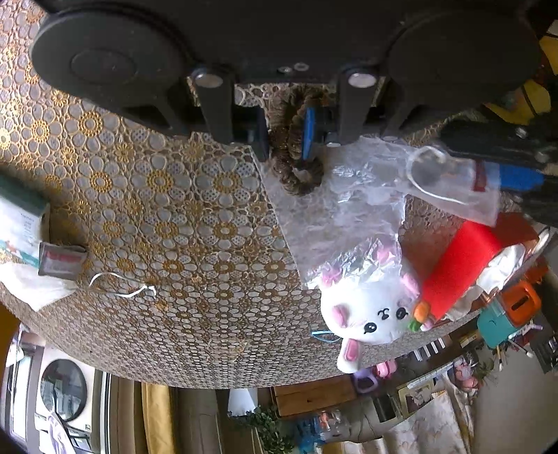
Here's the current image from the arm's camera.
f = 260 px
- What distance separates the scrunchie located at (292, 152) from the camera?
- 5.4 inches
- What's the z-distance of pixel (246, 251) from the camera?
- 9.0 inches
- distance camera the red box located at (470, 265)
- 10.3 inches
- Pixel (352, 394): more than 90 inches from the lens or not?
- no
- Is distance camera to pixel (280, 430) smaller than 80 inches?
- yes
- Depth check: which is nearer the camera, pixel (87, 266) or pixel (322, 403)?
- pixel (87, 266)
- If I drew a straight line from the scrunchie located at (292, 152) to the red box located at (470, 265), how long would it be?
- 11.0 inches
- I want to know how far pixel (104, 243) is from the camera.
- 7.5 inches
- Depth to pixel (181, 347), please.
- 13.4 inches
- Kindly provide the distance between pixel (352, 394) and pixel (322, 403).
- 7.6 inches
